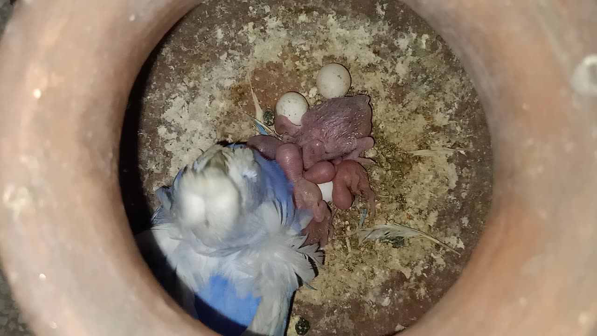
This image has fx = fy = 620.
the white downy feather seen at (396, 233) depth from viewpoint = 31.7 centimetres.
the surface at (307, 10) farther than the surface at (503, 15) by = 9.9 centimetres.
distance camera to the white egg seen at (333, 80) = 30.6 centimetres.
